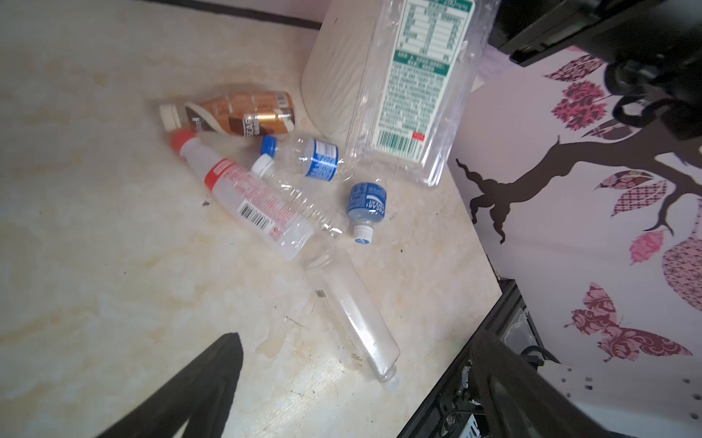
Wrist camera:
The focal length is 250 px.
If you measured the red-cap bottle at (251, 197) with a tape, what would you get along its longest side (m)? A rough figure will do.
0.21 m or so.
Width across the red-cap bottle at (251, 197), please. (in m) A rough figure will do.
Approximately 0.05 m.
depth check: the brown bottle at (243, 113) vs the bottles at (298, 185), which is farther
The bottles are the more distant one.
Tell me the distance between the camera and the red-cap bottle at (251, 197). (in m) A rough figure will do.
About 0.30 m from the camera.
